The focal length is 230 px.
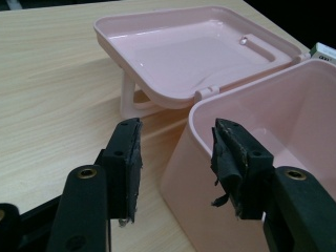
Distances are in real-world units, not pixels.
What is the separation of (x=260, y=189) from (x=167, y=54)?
0.700 feet

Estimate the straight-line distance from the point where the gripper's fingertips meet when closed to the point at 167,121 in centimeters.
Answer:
21.0

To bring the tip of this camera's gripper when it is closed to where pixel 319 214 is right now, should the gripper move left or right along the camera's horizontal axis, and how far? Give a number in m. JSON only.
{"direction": "right", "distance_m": 0.031}

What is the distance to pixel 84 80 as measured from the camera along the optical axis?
0.33m

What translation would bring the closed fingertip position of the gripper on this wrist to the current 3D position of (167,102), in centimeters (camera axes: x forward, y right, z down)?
(7.4, -0.6, -2.6)

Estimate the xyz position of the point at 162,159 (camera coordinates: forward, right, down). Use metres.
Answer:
(0.283, -0.007, 0.042)

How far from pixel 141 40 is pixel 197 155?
0.574ft

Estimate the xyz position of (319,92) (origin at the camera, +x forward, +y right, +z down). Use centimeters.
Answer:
(27.8, 18.1, -4.1)

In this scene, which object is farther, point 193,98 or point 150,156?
point 150,156

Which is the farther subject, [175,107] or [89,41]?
[89,41]

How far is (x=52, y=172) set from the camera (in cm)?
24.0

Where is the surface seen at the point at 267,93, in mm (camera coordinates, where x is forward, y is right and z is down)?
(247, 106, -35)

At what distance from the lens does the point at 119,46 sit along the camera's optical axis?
25.7 centimetres

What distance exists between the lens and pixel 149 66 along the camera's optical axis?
238mm

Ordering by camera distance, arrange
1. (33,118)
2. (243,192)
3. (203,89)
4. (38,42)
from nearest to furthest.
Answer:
(243,192) → (203,89) → (33,118) → (38,42)

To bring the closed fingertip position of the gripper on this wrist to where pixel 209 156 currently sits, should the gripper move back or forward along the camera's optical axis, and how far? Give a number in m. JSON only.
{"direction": "forward", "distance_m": 0.033}

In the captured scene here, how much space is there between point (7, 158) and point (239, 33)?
1.098 ft

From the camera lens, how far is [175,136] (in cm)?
31.0

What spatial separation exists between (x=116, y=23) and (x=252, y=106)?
0.18m

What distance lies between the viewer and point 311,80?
0.904 ft

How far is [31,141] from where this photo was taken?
0.837 ft

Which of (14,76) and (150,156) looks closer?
(150,156)

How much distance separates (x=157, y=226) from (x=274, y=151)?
202 millimetres

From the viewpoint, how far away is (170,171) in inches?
8.41

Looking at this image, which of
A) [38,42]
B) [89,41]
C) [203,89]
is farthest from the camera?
[89,41]

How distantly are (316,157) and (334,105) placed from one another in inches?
2.92

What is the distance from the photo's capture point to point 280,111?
311 millimetres
